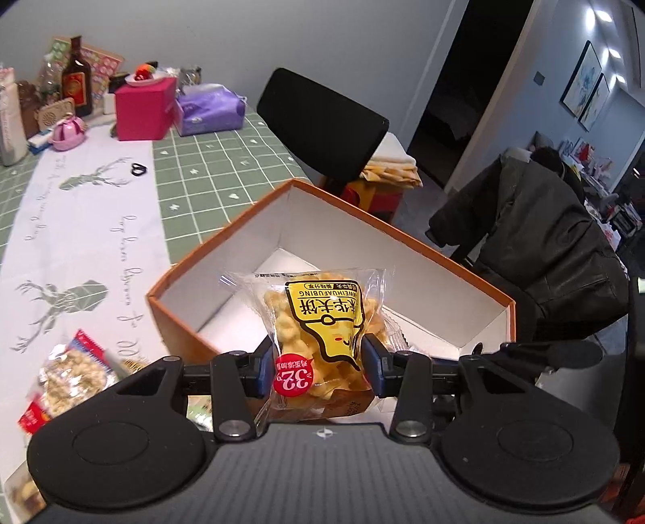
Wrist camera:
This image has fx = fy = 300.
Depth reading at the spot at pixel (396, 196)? 106.1 centimeters
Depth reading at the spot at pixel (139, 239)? 35.7 centimeters
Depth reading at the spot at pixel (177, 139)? 55.1 centimeters
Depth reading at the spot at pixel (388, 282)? 35.9 centimeters
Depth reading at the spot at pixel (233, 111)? 57.9 centimeters
